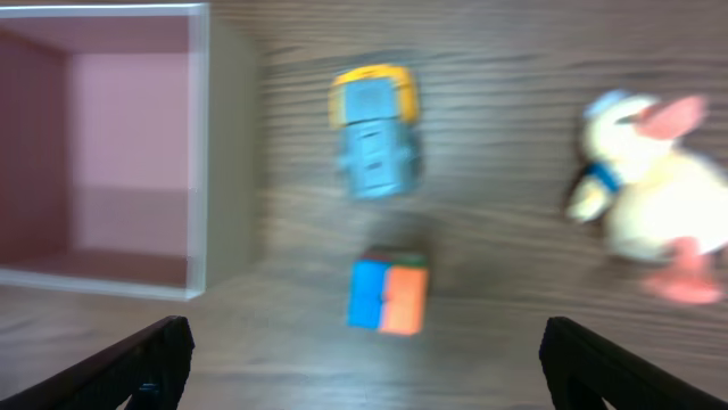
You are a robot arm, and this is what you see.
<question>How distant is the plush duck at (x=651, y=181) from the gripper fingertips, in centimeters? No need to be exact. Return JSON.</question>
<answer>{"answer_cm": 24}</answer>
